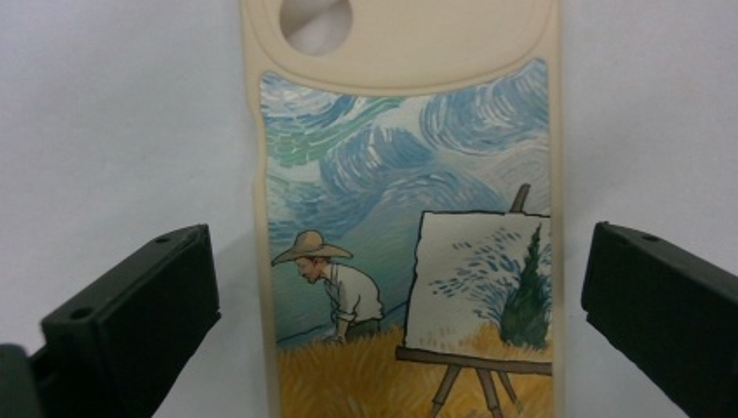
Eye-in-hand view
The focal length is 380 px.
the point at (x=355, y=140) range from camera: 4 in.
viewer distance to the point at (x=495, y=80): 4 in.
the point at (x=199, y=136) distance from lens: 4 in.
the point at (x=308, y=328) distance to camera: 4 in.
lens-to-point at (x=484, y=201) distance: 4 in.
